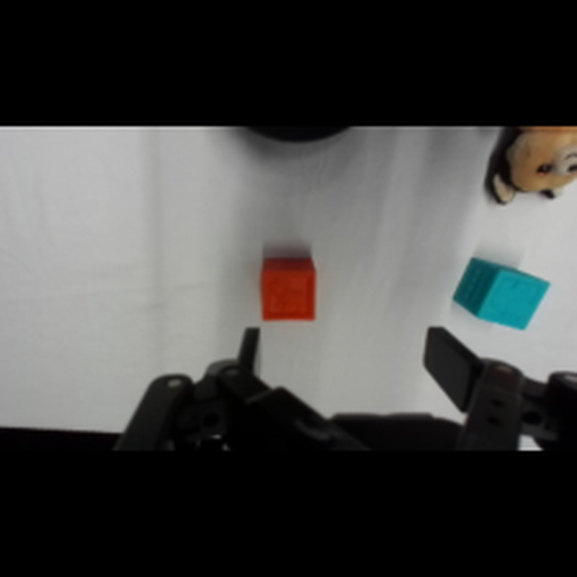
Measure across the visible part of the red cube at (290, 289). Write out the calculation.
True size ≈ 5.2 cm
Endpoints: (264, 289), (315, 289)
Apparent size = 315 - 264 = 51 px
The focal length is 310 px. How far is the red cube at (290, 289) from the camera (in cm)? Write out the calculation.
Distance = focal length · true size / apparent size = 310 · 5.2 / 51 = 31.6 cm
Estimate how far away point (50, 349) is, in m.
0.40
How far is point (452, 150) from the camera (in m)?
0.32
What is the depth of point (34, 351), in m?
0.40
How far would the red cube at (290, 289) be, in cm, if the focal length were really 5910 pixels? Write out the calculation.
Distance = focal length · true size / apparent size = 5910 · 5.2 / 51 = 602.6 cm
